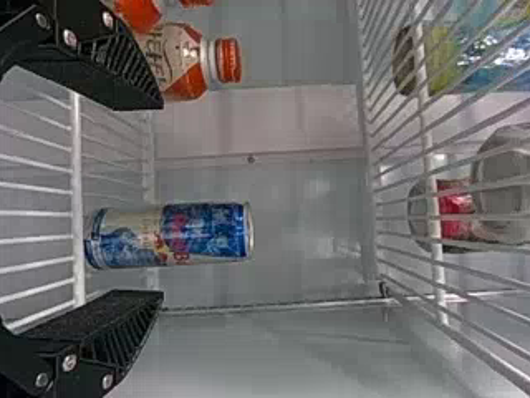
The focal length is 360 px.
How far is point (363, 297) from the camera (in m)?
0.430
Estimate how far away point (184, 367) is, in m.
0.264
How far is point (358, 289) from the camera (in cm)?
45.0
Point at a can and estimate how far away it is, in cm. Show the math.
Pixel: (187, 234)
Opposite edges: (166, 206), (170, 266)
Size in the image = √((170 − 166)² + (266 − 206)²) = 60 px
Real size ≈ 4.8 cm
Distance from the camera = focal length × real size ÷ size in the image = 360 × 4.8 ÷ 60 = 28.8 cm
